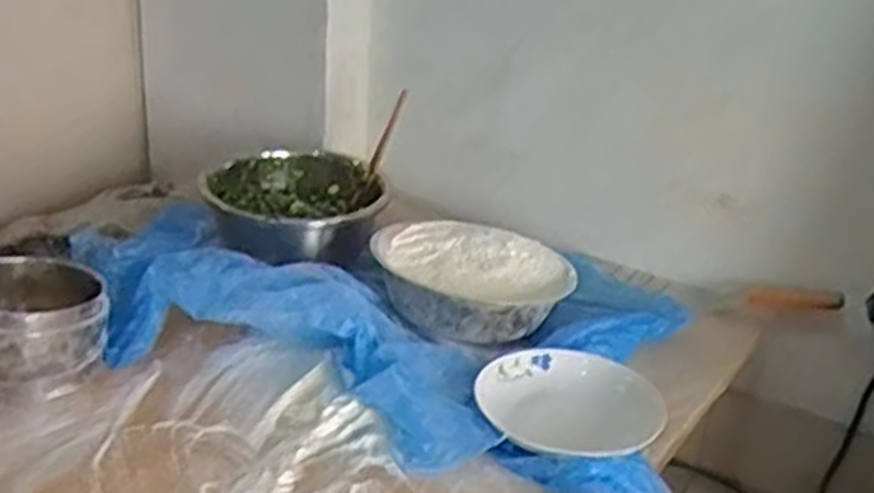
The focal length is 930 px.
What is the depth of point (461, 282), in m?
1.103
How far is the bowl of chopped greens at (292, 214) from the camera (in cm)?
126.9
